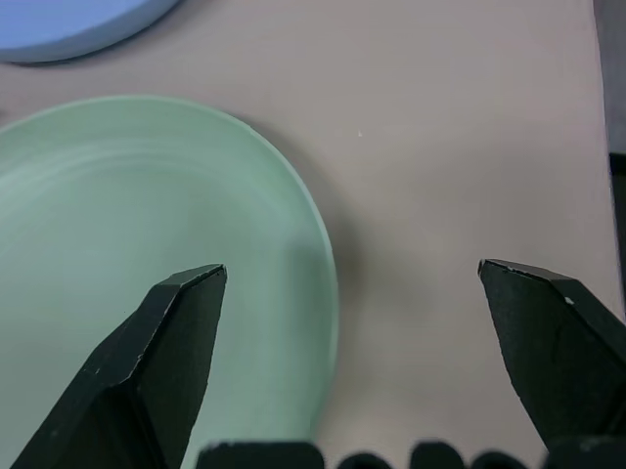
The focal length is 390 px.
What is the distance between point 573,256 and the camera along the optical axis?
14.6 cm

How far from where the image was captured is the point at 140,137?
0.563ft

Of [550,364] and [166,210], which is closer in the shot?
[550,364]

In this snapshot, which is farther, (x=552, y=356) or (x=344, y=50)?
(x=344, y=50)

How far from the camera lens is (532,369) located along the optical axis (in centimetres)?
8.1

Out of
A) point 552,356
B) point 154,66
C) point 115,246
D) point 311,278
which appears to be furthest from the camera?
point 154,66

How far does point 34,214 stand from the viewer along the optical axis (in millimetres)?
176

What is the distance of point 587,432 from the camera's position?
6.6 cm

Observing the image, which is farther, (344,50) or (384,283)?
(344,50)

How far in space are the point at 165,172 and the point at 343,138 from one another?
0.081m

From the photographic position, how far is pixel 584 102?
0.169 meters

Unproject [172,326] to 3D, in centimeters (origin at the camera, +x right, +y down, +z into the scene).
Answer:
(-2.5, 1.7, 7.0)

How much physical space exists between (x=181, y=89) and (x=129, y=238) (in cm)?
8.0

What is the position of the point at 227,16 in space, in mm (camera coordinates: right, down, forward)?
(-44, -116, 201)

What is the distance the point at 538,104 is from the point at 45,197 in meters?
0.229

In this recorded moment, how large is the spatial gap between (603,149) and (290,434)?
0.168 metres

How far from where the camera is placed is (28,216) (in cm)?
17.6

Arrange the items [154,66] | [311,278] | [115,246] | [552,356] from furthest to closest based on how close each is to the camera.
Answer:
[154,66] > [115,246] > [311,278] > [552,356]

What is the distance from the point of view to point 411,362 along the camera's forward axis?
0.135 m

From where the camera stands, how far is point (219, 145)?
0.162m

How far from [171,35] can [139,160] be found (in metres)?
0.076

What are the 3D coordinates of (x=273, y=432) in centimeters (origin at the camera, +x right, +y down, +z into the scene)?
(-1.2, 6.5, 12.7)

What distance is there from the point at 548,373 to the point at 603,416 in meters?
0.013
